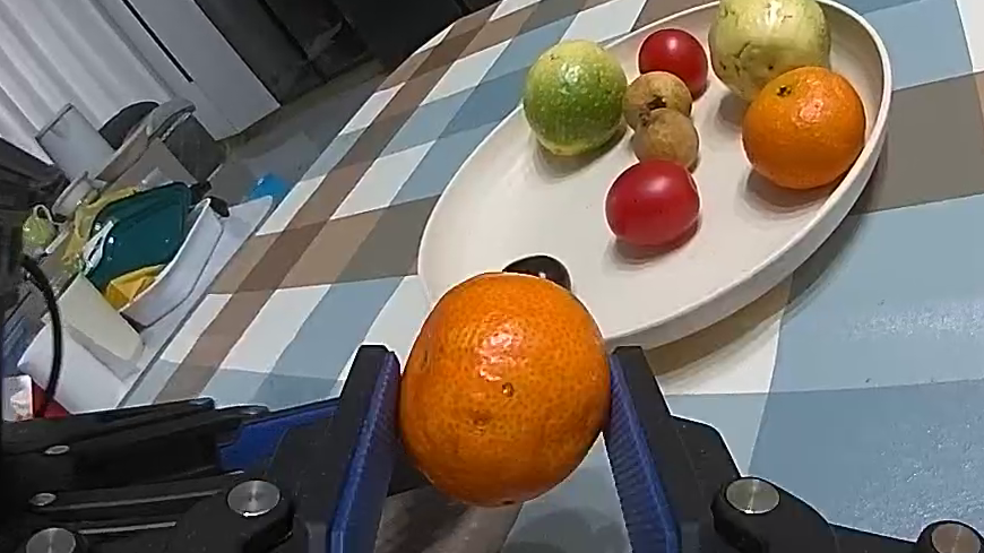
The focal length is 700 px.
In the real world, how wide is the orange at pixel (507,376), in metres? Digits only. 0.034
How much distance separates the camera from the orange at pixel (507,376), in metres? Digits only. 0.105
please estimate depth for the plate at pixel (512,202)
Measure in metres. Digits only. 0.318
